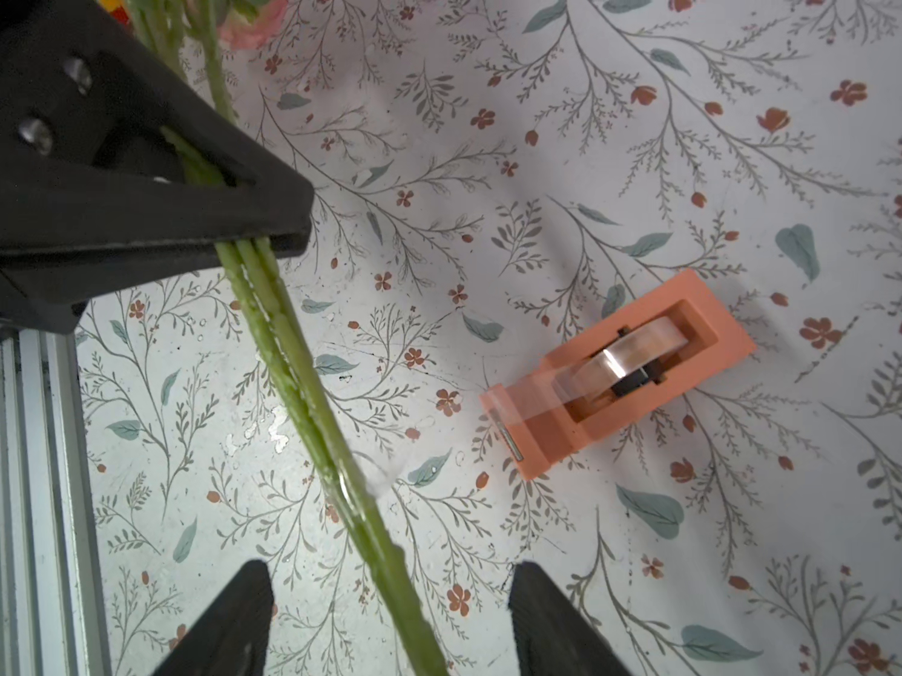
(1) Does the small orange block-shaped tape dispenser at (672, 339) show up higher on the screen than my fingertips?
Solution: Yes.
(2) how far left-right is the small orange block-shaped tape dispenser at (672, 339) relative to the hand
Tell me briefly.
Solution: 117 mm right, roughly.
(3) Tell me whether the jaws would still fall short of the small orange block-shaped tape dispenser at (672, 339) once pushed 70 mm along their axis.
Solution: yes
